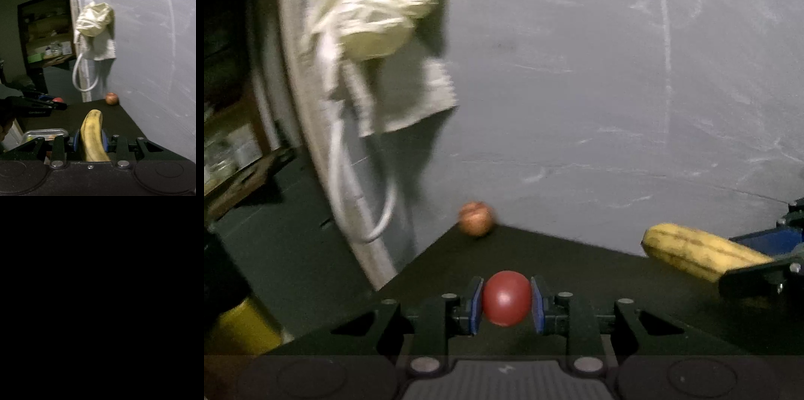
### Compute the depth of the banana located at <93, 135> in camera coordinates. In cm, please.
11.7

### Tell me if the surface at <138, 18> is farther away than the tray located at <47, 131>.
no

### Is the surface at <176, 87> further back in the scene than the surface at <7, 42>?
no

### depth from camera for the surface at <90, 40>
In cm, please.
53.8

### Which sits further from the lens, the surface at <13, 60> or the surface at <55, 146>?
surface at <13, 60>

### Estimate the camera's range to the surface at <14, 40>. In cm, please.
134.9

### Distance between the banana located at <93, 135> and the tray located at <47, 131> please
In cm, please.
36.5

